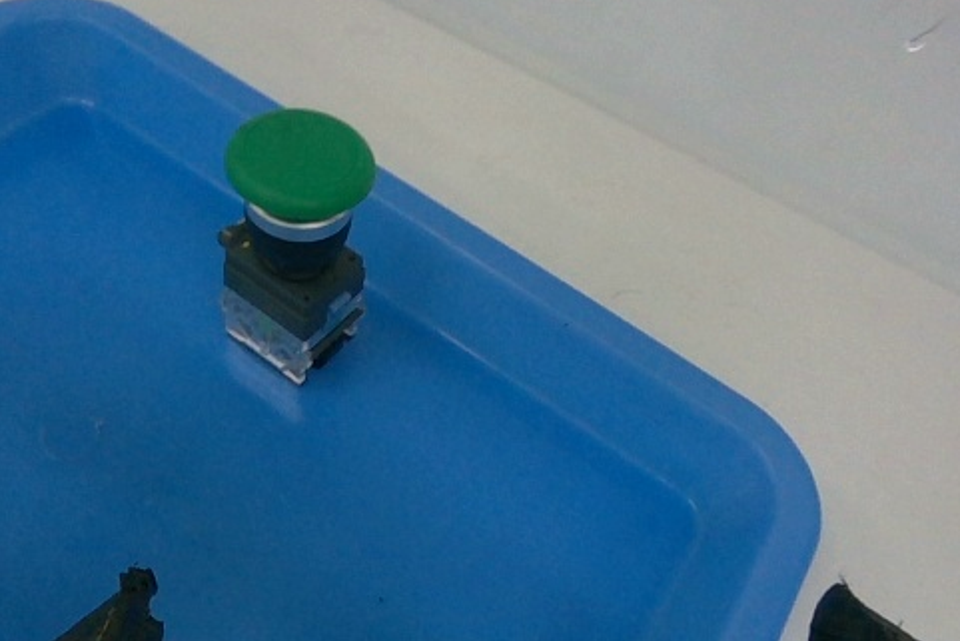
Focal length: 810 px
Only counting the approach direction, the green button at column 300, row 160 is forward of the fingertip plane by 0.131 meters.
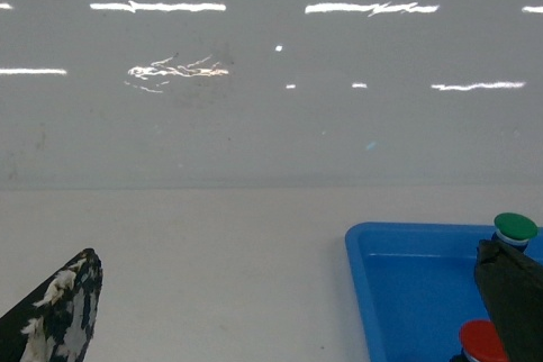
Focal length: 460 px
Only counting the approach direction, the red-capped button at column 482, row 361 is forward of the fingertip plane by 0.122 meters.
